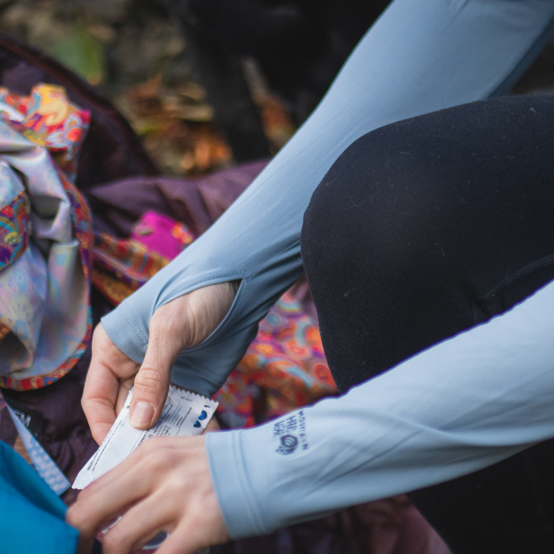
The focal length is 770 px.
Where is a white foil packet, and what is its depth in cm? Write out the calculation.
Pixel: (129, 438)
Opposite edges: (72, 484), (207, 398)
Span in the image = √((207 - 72)² + (484 - 398)²) = 160 px
Real span ≈ 9.5 cm
Depth = focal length × real span / span in the image = 770 × 9.5 / 160 = 45.7 cm
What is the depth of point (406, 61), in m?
0.525
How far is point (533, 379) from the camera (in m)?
0.361
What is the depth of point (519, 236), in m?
0.427
